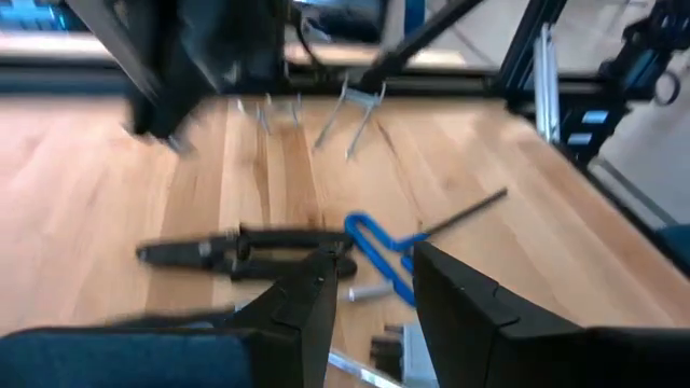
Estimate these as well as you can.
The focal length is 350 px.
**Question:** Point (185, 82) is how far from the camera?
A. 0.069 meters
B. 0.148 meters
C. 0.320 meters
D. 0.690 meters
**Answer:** B

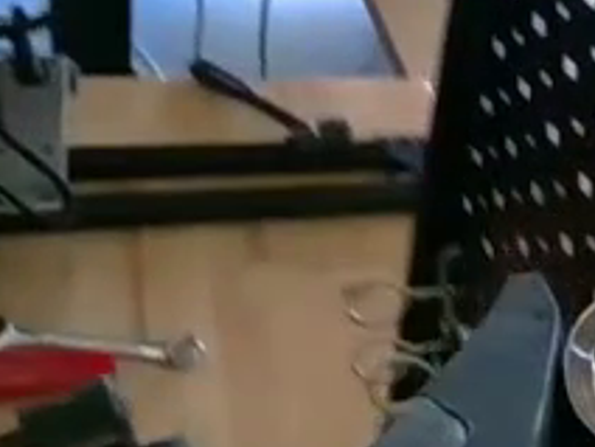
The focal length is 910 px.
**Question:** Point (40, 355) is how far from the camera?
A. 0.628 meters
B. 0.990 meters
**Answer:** A

